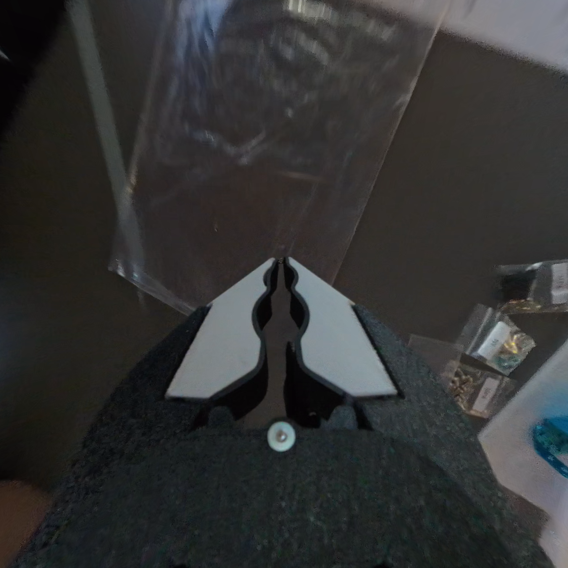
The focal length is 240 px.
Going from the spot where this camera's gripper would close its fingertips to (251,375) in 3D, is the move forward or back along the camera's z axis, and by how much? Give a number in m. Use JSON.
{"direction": "back", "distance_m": 0.084}

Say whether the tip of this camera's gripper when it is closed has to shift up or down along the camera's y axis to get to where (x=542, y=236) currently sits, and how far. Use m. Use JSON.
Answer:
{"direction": "up", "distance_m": 0.020}

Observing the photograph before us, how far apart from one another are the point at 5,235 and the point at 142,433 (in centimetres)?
24.0

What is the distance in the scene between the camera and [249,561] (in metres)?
0.037

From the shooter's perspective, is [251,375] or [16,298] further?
[16,298]

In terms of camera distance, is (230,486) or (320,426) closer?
(230,486)

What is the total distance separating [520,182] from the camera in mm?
171

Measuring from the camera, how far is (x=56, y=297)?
7.70 inches

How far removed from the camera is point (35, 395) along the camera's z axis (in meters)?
0.212

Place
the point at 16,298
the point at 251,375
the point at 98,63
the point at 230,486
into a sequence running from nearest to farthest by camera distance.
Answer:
the point at 230,486 → the point at 251,375 → the point at 98,63 → the point at 16,298

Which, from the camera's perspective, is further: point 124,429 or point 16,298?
point 16,298

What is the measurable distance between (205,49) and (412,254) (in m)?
0.206

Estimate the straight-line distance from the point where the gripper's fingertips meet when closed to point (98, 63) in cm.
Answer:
19.0

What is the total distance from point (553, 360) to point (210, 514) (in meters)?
0.273

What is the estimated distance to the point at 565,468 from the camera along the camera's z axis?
18.1 cm

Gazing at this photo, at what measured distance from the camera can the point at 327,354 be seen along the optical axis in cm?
7.5

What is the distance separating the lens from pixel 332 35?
0.160 m

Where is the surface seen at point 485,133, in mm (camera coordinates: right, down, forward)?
(140, -105, 166)

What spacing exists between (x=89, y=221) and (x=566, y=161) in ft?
1.153

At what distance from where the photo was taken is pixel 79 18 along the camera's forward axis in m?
0.162

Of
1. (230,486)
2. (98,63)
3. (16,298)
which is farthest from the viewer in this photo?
(16,298)

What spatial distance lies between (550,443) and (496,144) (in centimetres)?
24.5

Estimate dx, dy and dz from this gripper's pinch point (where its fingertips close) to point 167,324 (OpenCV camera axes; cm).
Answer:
(-9.5, 4.8, 4.5)

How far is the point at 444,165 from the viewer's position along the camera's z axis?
0.561ft

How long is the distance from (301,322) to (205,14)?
21.4 centimetres

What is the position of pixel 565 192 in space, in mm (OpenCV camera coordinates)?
(202, -66, 171)

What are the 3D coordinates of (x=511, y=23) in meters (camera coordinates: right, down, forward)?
(0.148, -0.169, 0.155)
